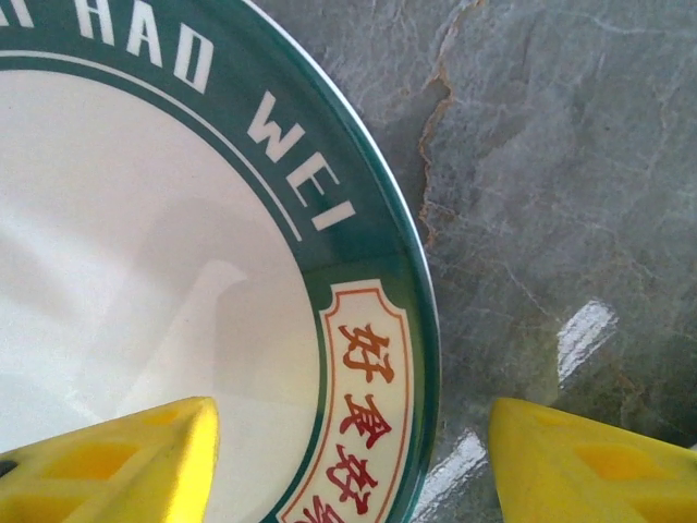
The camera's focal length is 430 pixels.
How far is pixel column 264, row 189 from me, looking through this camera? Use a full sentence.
Judging by eye, pixel column 264, row 189 is 9.0 cm from the camera.
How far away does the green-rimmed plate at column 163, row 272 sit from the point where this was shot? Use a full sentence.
In this image, the depth of the green-rimmed plate at column 163, row 272 is roughly 10.5 cm.
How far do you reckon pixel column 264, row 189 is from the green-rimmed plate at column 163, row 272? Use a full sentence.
The Euclidean distance from pixel column 264, row 189 to the green-rimmed plate at column 163, row 272 measures 3.7 cm.
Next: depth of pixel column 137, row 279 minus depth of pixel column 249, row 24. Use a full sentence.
How much farther pixel column 137, row 279 is than pixel column 249, row 24 from the camera: 3.0 cm.
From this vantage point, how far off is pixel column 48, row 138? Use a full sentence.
Along the camera's viewing axis, pixel column 48, row 138 is 10.0 cm out.
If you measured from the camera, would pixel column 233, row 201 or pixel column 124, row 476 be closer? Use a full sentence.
Between pixel column 233, row 201 and pixel column 124, row 476, the one that comes first in depth is pixel column 124, row 476.
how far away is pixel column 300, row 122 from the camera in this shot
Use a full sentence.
The camera is separated from pixel column 300, row 122 by 8.0 cm.
